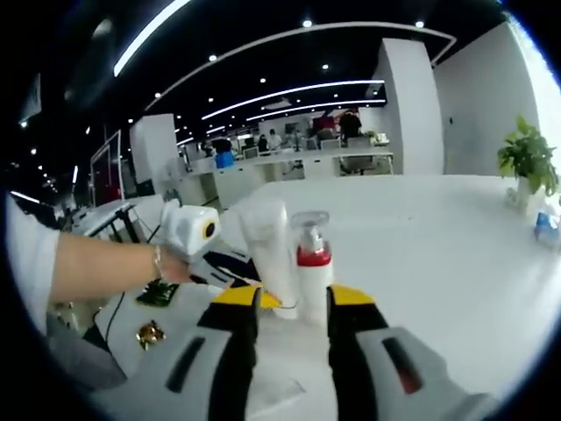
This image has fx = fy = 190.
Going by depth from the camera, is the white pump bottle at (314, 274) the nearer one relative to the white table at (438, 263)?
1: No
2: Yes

2

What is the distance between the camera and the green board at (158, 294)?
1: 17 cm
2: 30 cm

2

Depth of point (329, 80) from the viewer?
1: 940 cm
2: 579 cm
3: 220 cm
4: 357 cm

4

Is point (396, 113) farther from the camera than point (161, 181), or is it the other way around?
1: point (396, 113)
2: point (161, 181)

2

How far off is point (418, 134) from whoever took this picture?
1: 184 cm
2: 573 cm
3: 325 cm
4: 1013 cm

1

